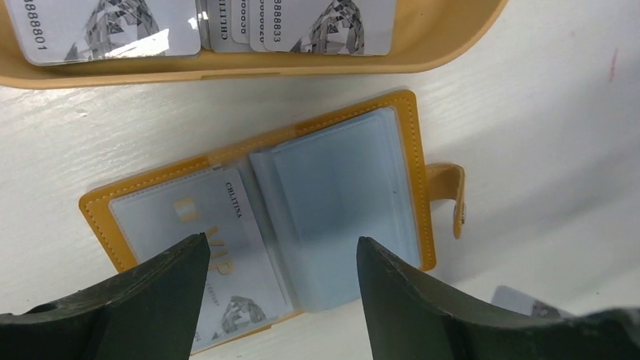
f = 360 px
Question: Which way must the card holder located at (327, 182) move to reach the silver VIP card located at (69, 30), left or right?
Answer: left

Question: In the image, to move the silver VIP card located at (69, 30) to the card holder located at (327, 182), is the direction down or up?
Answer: down

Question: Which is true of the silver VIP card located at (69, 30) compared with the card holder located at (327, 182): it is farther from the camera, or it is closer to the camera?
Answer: closer

